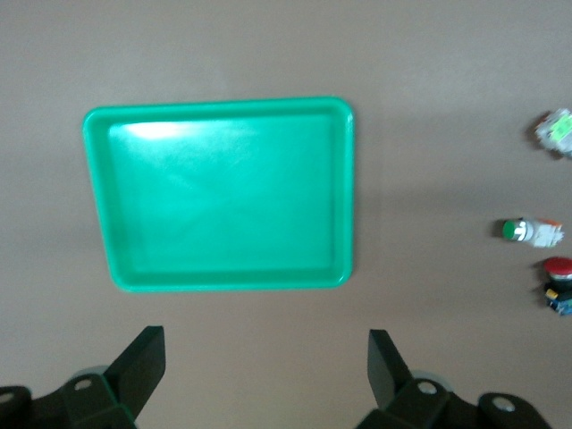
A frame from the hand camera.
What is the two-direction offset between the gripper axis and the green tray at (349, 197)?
8.7 centimetres to the right and 6.5 centimetres up
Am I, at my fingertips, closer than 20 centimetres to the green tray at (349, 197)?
no
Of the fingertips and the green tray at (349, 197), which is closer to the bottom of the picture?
the fingertips
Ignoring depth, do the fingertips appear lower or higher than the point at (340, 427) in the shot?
higher
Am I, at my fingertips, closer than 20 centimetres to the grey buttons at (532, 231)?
no
